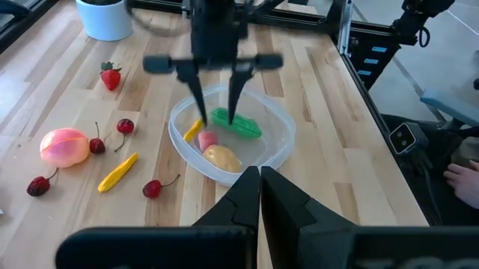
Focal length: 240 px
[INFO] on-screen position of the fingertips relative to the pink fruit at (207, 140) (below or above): below
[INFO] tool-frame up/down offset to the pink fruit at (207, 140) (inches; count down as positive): 3.0
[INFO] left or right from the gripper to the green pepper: left
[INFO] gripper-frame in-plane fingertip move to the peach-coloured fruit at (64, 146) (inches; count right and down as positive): -9.3, 2.4
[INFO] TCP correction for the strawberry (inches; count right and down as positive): -9.4, -0.4
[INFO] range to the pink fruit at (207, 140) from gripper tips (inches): 10.7
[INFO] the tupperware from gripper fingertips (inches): 13.1
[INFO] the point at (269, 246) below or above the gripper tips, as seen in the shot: below
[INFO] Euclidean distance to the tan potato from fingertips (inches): 9.5
